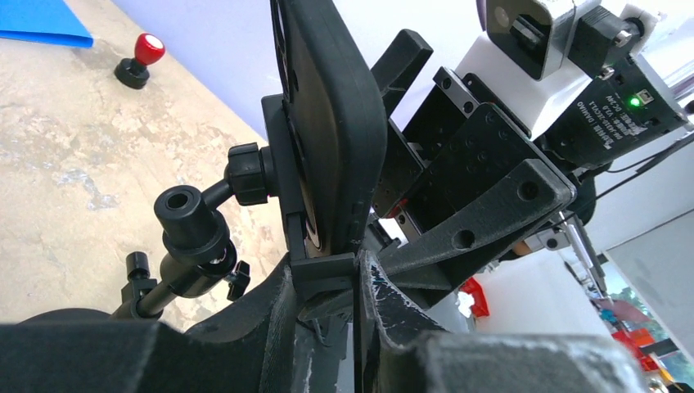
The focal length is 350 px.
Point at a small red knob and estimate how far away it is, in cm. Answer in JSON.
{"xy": [150, 49], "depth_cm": 47.9}
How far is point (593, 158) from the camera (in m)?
0.204
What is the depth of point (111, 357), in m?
0.031
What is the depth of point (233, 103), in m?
0.726
